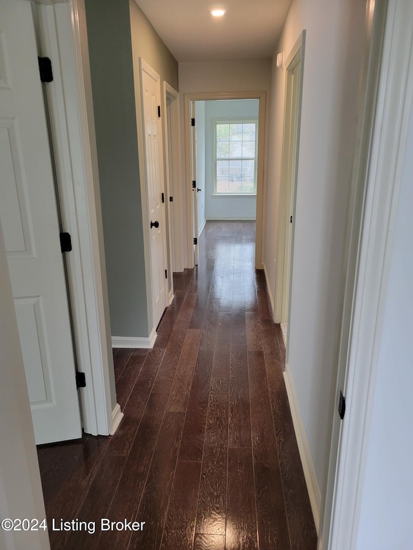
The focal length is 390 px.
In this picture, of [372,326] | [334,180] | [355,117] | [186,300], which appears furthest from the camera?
[186,300]

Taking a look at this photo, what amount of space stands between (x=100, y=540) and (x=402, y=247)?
5.21ft

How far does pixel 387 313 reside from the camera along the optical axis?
3.09 ft

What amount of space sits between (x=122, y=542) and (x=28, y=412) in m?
0.88

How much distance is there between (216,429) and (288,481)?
50 cm

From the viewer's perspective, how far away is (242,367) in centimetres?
284

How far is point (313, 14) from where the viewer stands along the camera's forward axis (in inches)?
73.9

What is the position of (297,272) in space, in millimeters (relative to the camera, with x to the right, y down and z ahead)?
(542, -15, 2309)

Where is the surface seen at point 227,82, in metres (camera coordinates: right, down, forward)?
(0.24, -2.25, 4.54)

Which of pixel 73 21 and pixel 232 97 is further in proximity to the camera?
pixel 232 97

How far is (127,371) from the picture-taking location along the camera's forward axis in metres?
2.83

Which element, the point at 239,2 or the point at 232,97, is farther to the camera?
the point at 232,97

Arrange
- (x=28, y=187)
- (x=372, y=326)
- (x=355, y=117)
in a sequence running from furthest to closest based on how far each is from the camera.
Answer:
(x=28, y=187), (x=355, y=117), (x=372, y=326)

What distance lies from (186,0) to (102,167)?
1.24 meters

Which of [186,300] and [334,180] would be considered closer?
[334,180]

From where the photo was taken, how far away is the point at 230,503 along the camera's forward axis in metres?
1.72

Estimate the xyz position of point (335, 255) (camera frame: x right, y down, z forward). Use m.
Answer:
(0.48, -0.07, 1.46)

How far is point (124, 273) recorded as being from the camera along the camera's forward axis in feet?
9.96

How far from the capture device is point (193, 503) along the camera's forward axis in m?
1.72

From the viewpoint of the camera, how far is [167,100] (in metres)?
4.35

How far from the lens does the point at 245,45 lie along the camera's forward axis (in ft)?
12.5

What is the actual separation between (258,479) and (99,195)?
1605 millimetres

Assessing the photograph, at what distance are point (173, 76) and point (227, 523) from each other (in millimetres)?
4196
